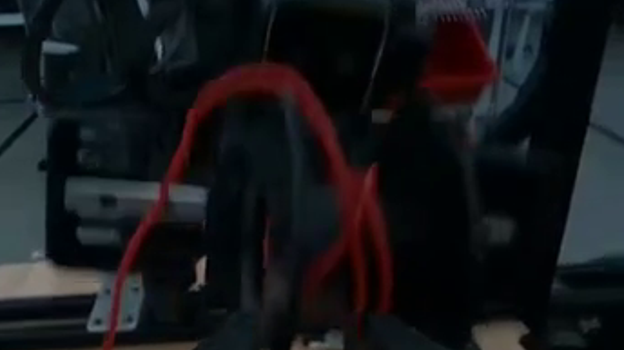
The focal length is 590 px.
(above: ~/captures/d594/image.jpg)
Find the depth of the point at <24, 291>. 0.65 m
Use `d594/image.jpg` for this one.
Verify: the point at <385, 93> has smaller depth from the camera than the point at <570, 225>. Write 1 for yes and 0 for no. 1
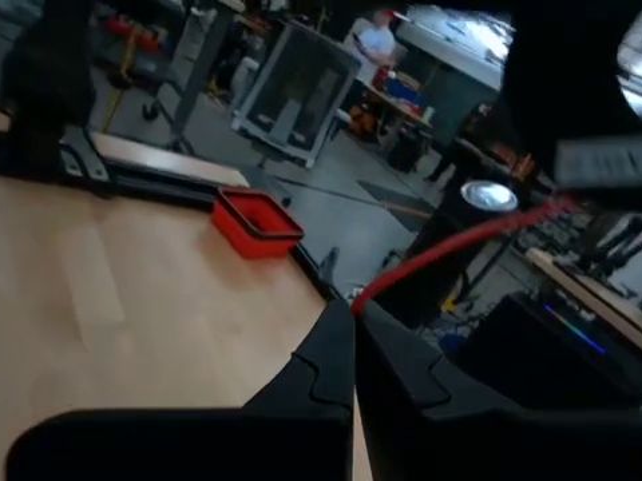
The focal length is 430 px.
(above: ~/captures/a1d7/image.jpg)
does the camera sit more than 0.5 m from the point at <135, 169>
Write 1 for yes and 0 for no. 1
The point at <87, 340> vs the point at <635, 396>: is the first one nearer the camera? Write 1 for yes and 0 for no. 1
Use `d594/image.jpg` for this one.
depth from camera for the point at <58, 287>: 0.66 m
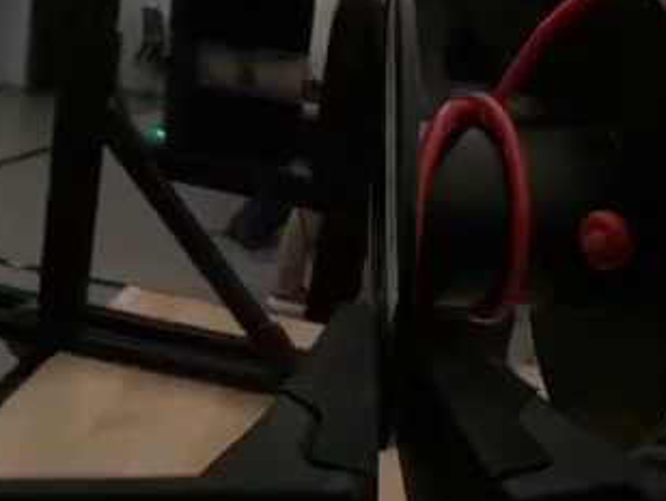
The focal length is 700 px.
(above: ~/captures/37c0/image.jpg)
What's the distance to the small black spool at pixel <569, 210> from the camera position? 0.12 m
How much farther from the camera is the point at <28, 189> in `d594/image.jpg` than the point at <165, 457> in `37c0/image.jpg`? 2.38 m
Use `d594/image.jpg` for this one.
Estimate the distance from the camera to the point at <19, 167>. 3.21 m
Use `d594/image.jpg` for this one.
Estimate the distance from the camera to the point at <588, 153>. 3.37 m
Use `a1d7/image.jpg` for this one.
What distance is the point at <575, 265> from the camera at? 2.54 m
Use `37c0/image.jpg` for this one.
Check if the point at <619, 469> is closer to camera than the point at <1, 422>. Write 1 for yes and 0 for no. 1
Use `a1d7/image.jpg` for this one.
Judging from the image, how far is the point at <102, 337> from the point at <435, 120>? 5.42 m
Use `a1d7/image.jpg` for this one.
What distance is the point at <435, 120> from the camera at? 5.33 m
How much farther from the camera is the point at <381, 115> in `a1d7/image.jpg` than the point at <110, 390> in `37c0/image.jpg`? 4.88 m
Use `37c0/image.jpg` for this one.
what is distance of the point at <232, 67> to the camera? 0.20 m
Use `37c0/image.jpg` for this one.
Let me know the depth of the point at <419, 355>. 0.09 m
